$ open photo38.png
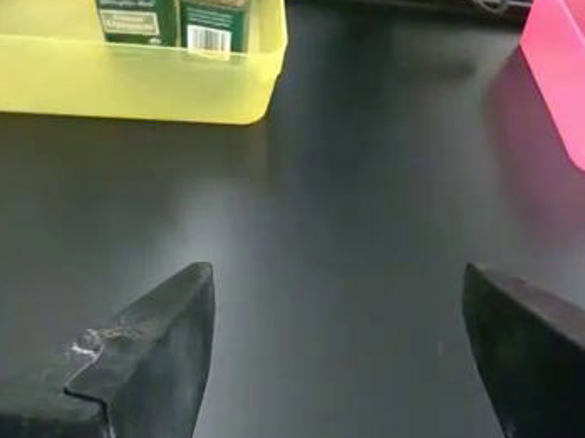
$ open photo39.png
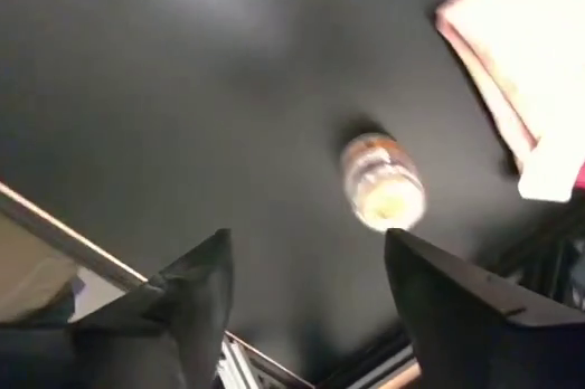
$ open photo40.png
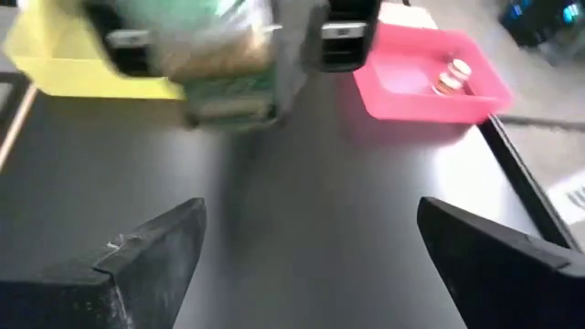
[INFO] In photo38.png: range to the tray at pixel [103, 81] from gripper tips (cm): 28.5
